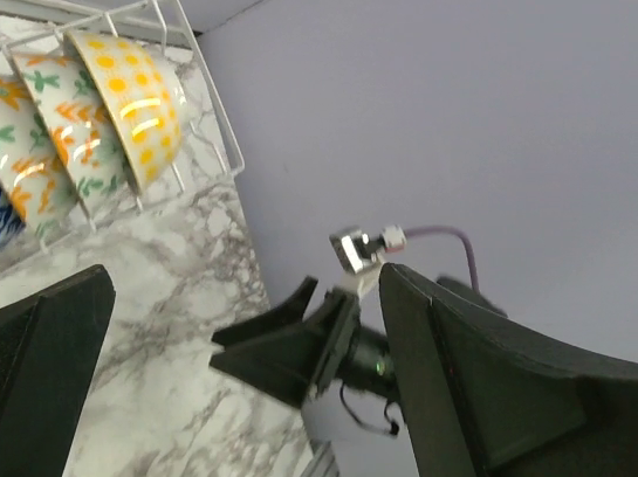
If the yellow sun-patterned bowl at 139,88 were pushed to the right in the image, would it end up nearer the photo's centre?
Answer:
Yes.
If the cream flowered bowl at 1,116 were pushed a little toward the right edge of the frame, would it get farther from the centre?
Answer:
No.
